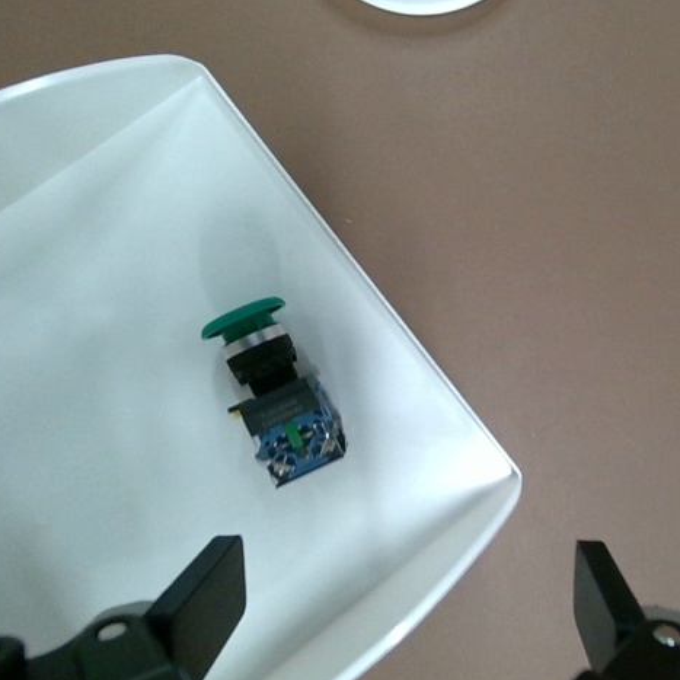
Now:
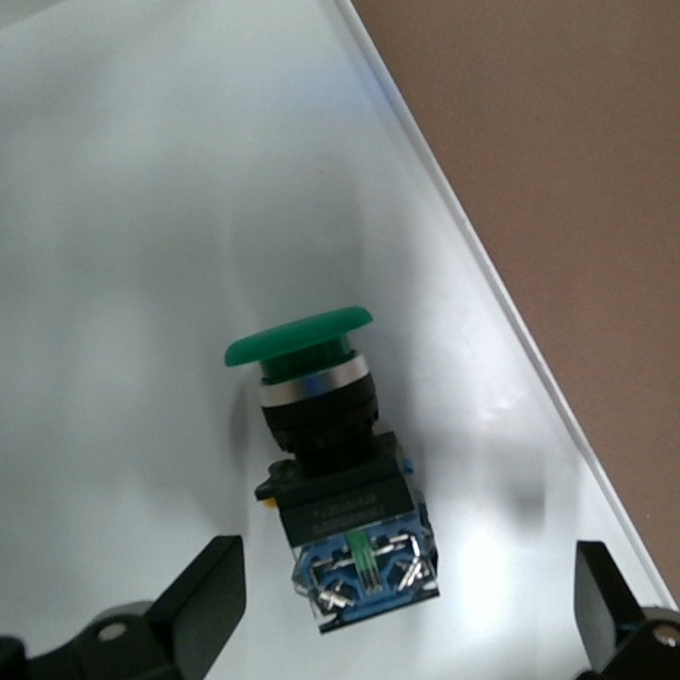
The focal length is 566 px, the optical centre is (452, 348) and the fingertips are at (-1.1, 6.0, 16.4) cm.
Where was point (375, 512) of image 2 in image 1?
[297, 410]
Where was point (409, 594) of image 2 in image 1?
[326, 458]
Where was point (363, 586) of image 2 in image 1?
[297, 457]
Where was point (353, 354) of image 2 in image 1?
[274, 323]
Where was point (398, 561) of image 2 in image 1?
[316, 440]
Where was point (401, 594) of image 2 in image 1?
[321, 458]
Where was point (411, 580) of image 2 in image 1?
[326, 451]
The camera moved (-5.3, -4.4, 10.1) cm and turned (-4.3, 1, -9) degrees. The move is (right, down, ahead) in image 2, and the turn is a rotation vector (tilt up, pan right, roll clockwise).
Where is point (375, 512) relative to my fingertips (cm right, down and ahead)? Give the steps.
Match in image 1: (297, 410)
Lens distortion: small
With the camera's turn undone = (297, 410) rotated by (4.3, -1, 9) degrees = (282, 342)
Disparity in y = 342 − 512 = -170 px
Pixels from centre = 342 − 348 = -6 px
Depth = (focal length × move down − pixels from centre × move ahead) / disparity = (566 × (-4.4) − (-6) × 10.1) / (-170) = (-2490.4 − (-60.6)) / (-170) = -2429.8 / (-170) = 14.3 cm
Right of the camera = (x − centre x) × depth / focal length = (375 − 452) × 14.3 / 566 = -1.9 cm
Down from the camera = (y − centre y) × depth / focal length = (512 − 348) × 14.3 / 566 = 4.1 cm
From the fingertips = (right, down, depth) − fingertips = (-1.9, 4.1, 14.3) − (-1.1, 6.0, 16.4) = (-0.8, -1.9, -2.1) cm
Would the fingertips close on that exact spot? no
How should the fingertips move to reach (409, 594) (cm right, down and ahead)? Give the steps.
Match in image 1: (326, 458)
Lens distortion: small
With the camera's turn undone = (326, 458) rotated by (4.3, -1, 9) degrees = (305, 393)
Disparity in y = 393 − 594 = -201 px
Pixels from centre = 393 − 348 = 45 px
Depth = (focal length × move down − pixels from centre × move ahead) / disparity = (566 × (-4.4) − 45 × 10.1) / (-201) = (-2490.4 − 454.5) / (-201) = -2944.9 / (-201) = 14.7 cm
Right of the camera = (x − centre x) × depth / focal length = (409 − 452) × 14.7 / 566 = -1.1 cm
Down from the camera = (y − centre y) × depth / focal length = (594 − 348) × 14.7 / 566 = 6.4 cm
From the fingertips = (right, down, depth) − fingertips = (-1.1, 6.4, 14.7) − (-1.1, 6.0, 16.4) = (0.0, 0.4, -1.7) cm
Would the fingertips close on that exact spot? yes
